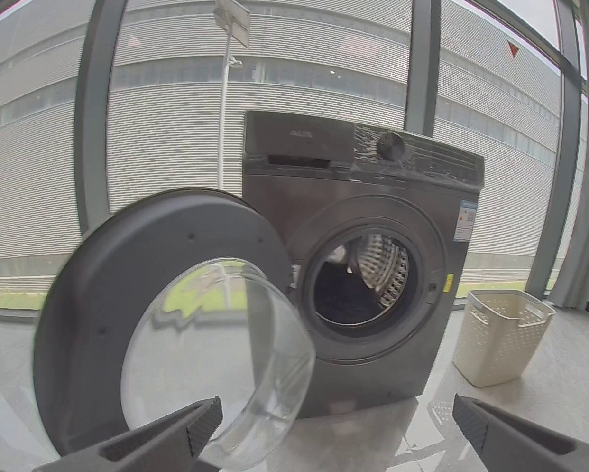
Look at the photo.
### How far off is point (198, 215) from whoever took this picture (metres)? Just the number.
0.270

### Is the camera more than 0.6m away from point (466, 139)? Answer yes or no.
yes

### Point (414, 410) further away than point (270, 296)? Answer yes or no.
yes

### What depth would a depth sensor at the camera report for point (345, 114) (metres)? Just the number.
1.098

### More than 2m between the camera and point (438, 370)? Answer yes or no.
no

### Depth to point (423, 383), please. Answer in metres. Just the number.
0.680

